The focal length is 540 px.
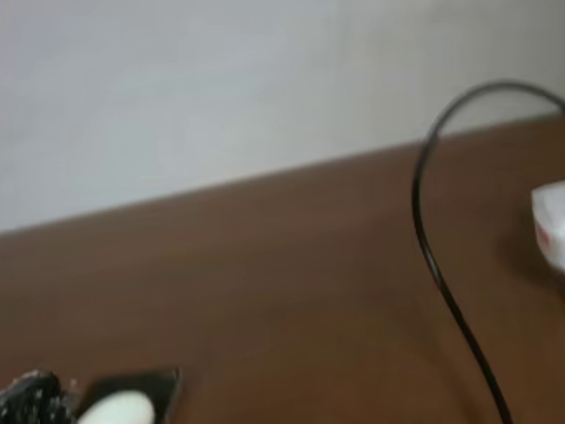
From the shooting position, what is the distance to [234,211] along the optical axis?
58.7 centimetres

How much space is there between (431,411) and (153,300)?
270 mm

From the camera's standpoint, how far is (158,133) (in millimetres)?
633

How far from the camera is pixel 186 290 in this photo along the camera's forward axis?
476 mm

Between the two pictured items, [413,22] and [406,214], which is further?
[413,22]

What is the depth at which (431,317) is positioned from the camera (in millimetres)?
358

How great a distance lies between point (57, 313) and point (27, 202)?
24.3 centimetres

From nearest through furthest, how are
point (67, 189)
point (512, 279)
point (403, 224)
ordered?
point (512, 279)
point (403, 224)
point (67, 189)

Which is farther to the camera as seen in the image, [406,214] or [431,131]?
[431,131]

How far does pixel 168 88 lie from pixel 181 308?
10.56 inches

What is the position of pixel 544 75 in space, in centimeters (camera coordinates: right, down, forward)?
(28.4, -14.8, 55.8)

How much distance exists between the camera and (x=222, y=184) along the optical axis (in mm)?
655

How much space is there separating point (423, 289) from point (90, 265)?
35.1cm

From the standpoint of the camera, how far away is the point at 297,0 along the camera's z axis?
549 mm

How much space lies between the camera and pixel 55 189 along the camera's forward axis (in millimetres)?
682

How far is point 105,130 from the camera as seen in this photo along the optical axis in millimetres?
637

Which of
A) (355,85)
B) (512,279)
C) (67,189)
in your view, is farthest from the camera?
(67,189)

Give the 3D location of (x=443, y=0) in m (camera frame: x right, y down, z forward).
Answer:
(0.165, -0.216, 0.534)

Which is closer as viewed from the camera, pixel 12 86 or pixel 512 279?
pixel 512 279

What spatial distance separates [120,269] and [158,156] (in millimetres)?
160

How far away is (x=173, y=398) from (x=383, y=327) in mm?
146

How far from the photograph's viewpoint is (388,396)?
0.312 metres

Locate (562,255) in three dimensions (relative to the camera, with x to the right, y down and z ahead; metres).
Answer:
(0.174, 0.027, 0.320)
